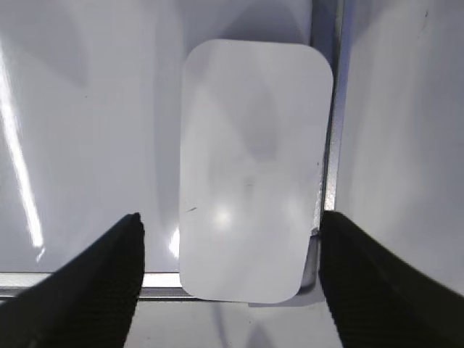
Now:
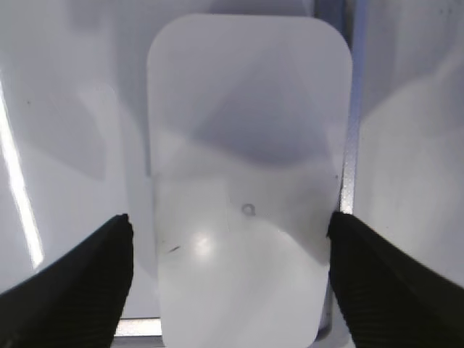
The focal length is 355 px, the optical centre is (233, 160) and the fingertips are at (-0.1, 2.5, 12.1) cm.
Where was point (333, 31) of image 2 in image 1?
[321, 58]
